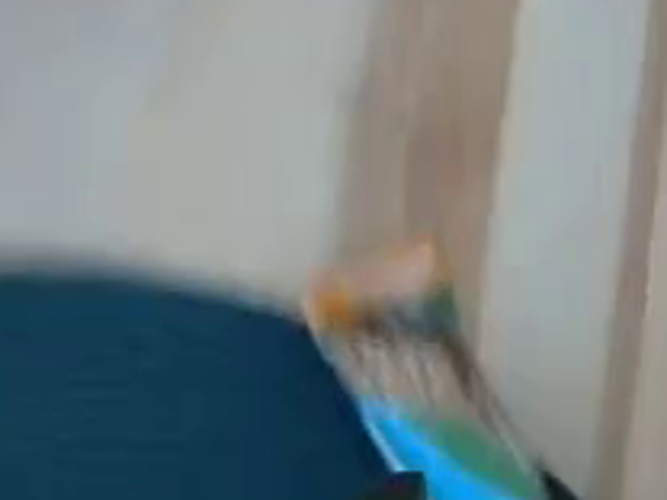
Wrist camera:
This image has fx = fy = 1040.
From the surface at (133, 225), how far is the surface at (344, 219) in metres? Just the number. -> 0.051
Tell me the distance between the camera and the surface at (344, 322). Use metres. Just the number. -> 0.247
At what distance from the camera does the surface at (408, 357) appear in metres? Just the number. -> 0.242
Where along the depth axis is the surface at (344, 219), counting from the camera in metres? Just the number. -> 0.267
